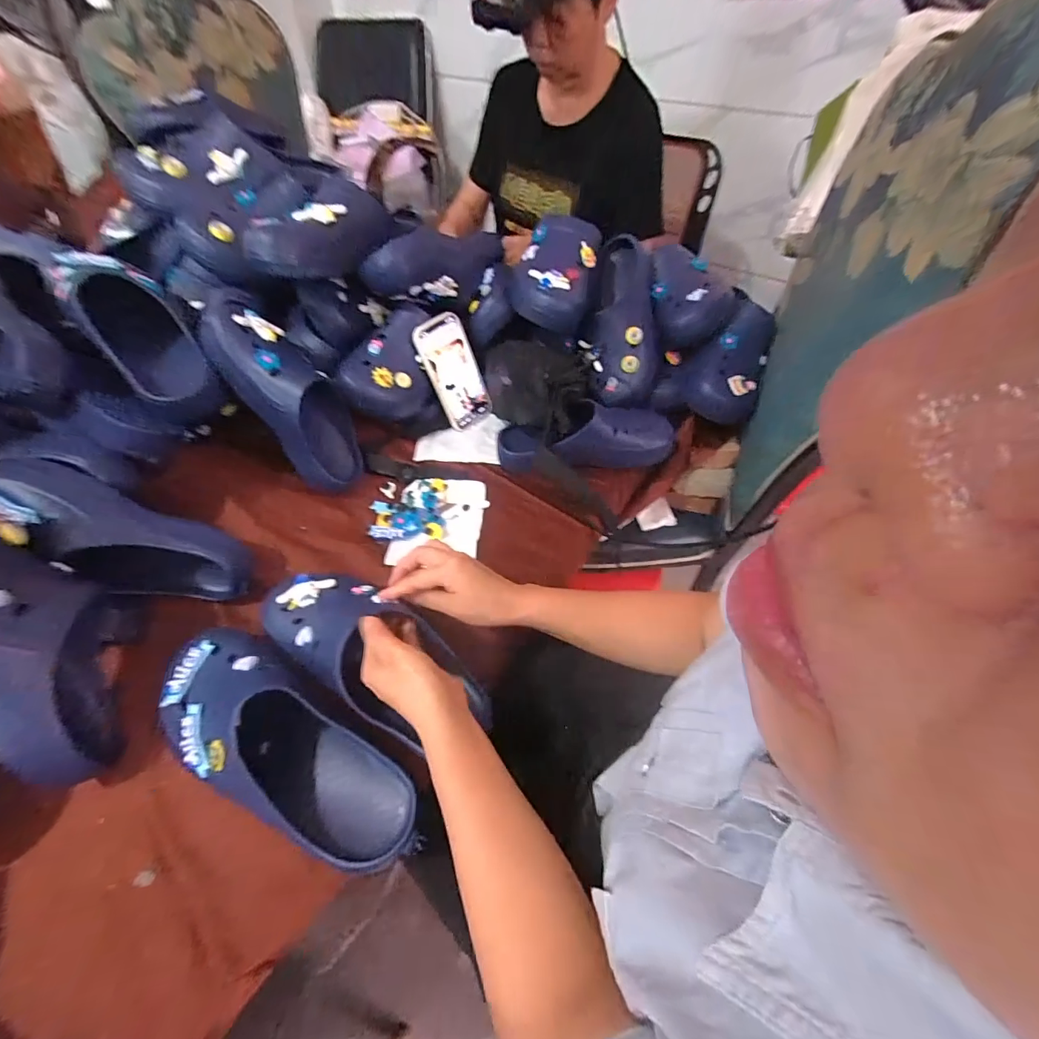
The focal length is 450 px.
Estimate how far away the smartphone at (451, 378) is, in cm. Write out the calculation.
Edge pixels: (429, 319), (477, 423)
True size across the line of sight ≈ 17.8 cm
Apparent size = √((477 - 429)² + (423 - 319)²) = 115 px
Distance from the camera = focal length × true size / apparent size = 450 × 17.8 / 115 = 69.7 cm
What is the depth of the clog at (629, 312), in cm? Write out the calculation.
Edge pixels: (619, 238), (627, 406)
True size across the line of sight ≈ 26.1 cm
Apparent size = √((627 - 619)² + (406 - 238)²) = 168 px
Distance from the camera = focal length × true size / apparent size = 450 × 26.1 / 168 = 69.9 cm
